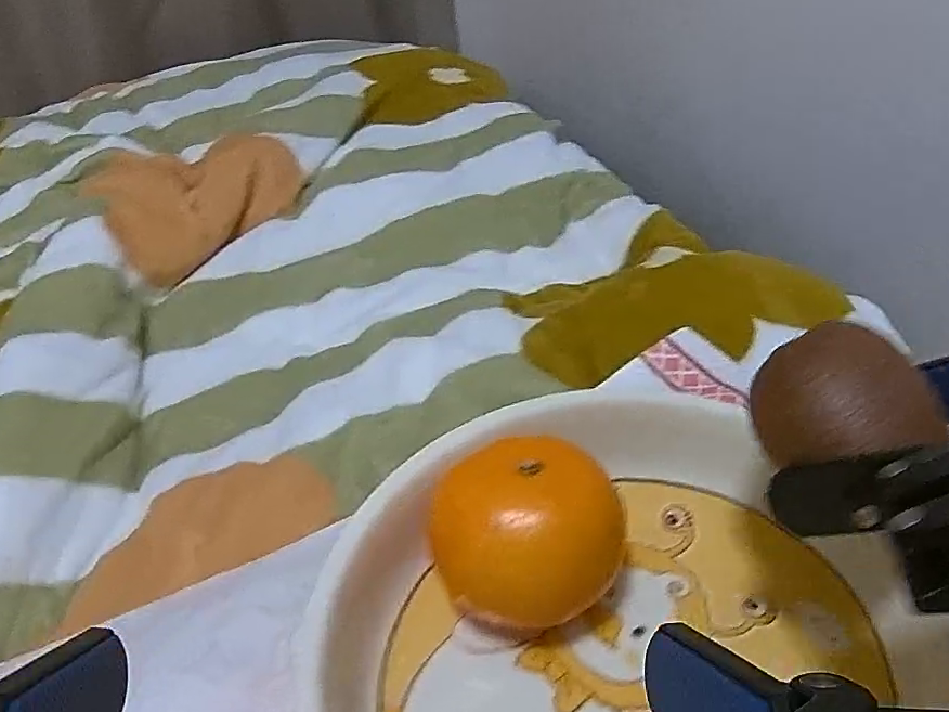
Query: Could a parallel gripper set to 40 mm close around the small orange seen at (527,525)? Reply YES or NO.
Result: NO.
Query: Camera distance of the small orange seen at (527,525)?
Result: 217 mm.
